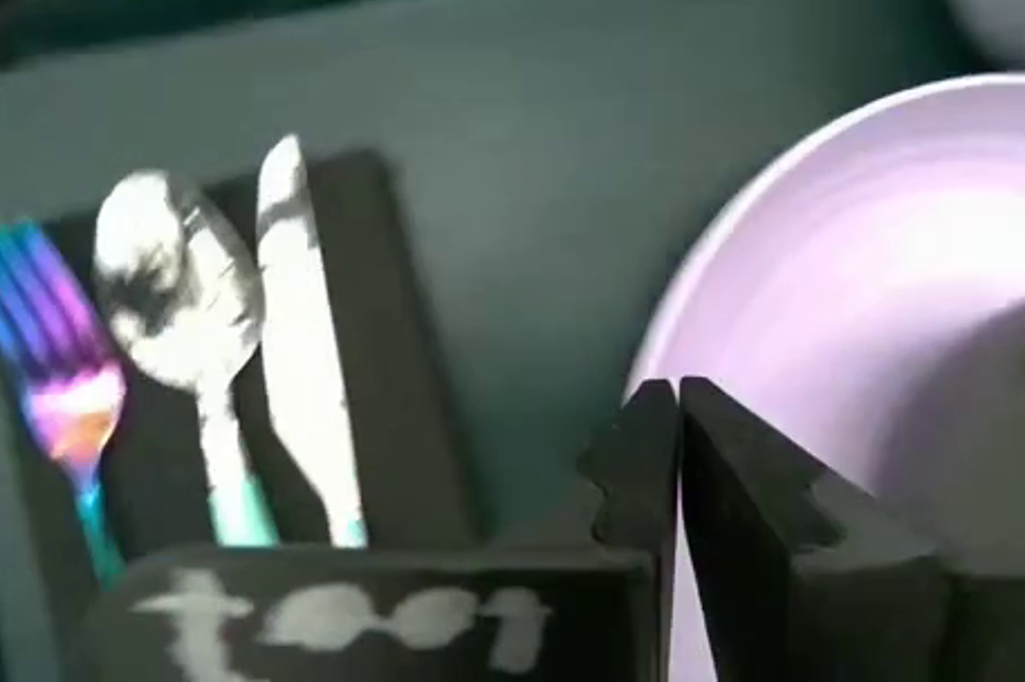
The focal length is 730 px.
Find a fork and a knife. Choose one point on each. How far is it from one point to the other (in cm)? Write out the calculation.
Fork: pixel (7, 268), depth: about 20.6 cm
Knife: pixel (301, 366), depth: about 21.4 cm
Offset across the image: about 8.6 cm
Depth offset = 21.4 - 20.6 = 0.8 cm
Distance = sqrt(offset across the image^2 + depth offset^2) = sqrt(8.6^2 + 0.8^2) = 8.6 cm
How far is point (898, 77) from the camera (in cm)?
24.6
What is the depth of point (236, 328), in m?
0.208
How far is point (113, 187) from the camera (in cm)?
21.2
